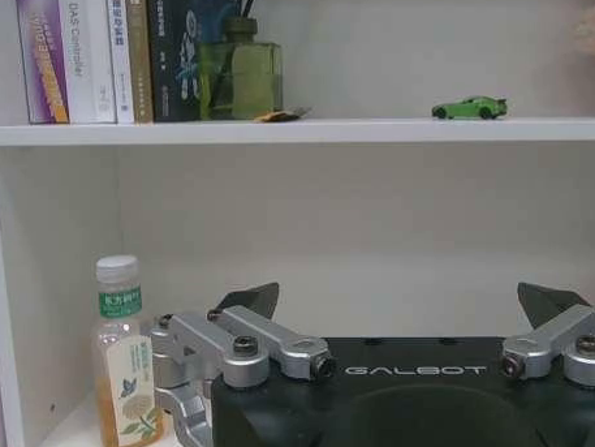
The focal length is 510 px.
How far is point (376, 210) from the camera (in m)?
0.737
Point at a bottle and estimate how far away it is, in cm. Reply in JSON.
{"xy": [129, 416], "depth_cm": 53.1}
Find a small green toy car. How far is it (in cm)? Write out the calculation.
Pixel: (484, 108)
Opposite edges: (432, 108), (507, 108)
Size in pixels = 507 - 432 = 75 px
True size ≈ 8.0 cm
Depth = focal length × true size / size in pixels = 510 × 8.0 / 75 = 54.4 cm
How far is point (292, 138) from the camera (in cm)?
48.6
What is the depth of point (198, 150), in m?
0.723
